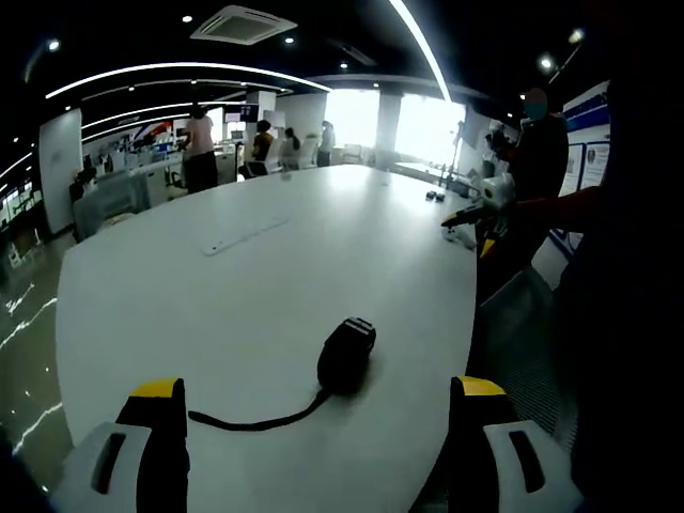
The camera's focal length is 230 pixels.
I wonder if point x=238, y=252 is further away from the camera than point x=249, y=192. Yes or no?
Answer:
no
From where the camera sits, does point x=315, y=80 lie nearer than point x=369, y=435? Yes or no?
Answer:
no
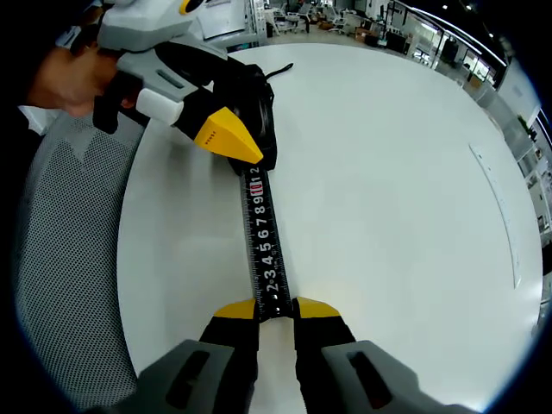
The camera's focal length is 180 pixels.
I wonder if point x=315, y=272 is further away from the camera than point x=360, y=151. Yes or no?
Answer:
no
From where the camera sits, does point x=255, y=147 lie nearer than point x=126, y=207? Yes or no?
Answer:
yes
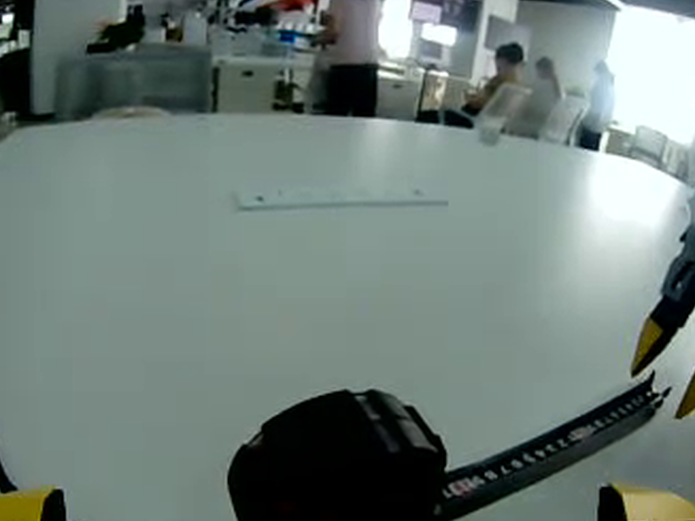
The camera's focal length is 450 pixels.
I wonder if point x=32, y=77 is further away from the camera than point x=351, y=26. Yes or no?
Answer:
yes
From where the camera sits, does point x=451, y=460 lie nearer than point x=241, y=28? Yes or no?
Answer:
yes
